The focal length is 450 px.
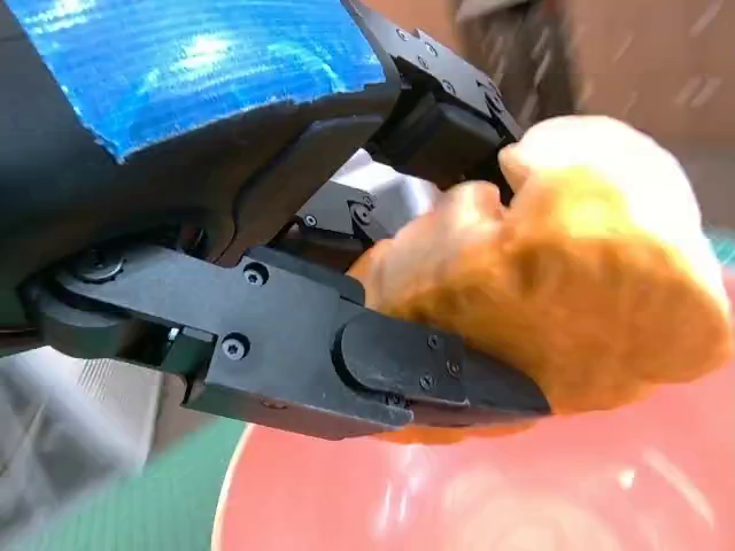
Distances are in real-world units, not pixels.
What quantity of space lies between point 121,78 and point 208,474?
31.0 cm

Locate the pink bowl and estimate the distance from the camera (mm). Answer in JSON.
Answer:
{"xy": [518, 493], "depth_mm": 214}

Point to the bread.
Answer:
(551, 309)

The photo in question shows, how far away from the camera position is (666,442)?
205mm

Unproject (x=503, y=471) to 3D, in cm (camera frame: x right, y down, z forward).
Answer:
(6.9, 9.7, 22.6)

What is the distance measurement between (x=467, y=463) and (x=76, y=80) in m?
0.24

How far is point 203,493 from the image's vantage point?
0.29 m

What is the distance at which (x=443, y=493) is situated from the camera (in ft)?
0.74

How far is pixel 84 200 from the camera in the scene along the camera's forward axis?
52mm

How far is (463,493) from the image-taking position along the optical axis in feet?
0.73

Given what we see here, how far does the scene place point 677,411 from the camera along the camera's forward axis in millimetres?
209

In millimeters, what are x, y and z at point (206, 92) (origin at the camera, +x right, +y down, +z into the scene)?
(-20, -23, 55)

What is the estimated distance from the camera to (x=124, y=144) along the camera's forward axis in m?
0.05

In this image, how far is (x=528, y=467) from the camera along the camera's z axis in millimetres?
223
